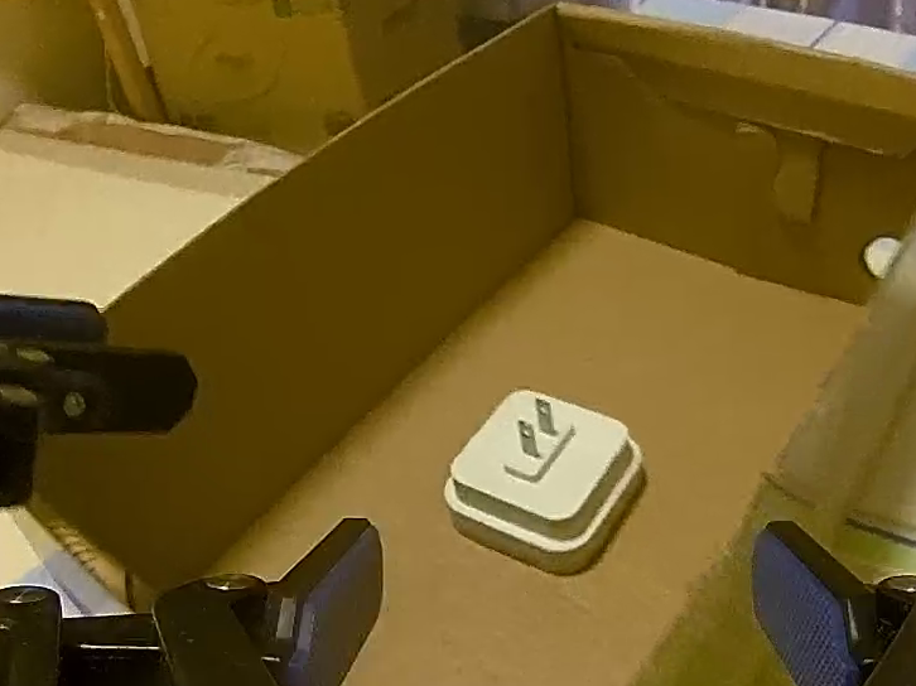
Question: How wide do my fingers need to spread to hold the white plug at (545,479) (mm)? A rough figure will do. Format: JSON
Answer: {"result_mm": 66}

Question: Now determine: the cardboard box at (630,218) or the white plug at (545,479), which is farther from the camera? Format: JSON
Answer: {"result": "cardboard box"}

